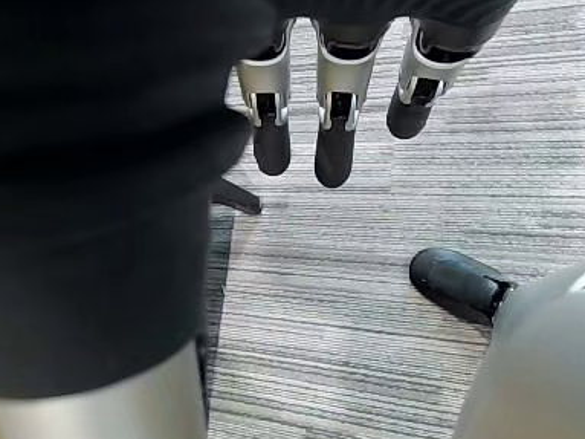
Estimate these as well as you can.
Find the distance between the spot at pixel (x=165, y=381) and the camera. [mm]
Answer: 64 millimeters
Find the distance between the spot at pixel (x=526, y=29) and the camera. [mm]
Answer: 551 millimeters
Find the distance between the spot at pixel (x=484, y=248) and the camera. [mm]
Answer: 535 millimeters
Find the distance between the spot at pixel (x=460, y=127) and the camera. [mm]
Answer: 564 millimeters
